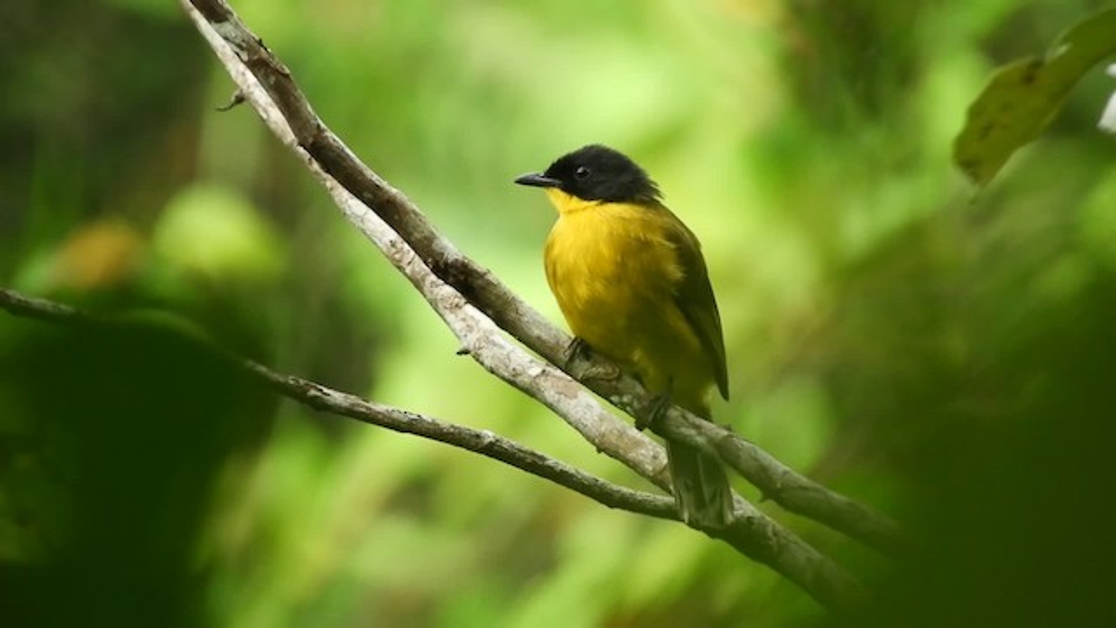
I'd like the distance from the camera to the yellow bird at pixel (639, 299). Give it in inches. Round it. 33 inches.
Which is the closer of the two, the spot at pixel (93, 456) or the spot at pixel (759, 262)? The spot at pixel (93, 456).
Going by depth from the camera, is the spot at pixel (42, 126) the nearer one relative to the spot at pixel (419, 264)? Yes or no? No.
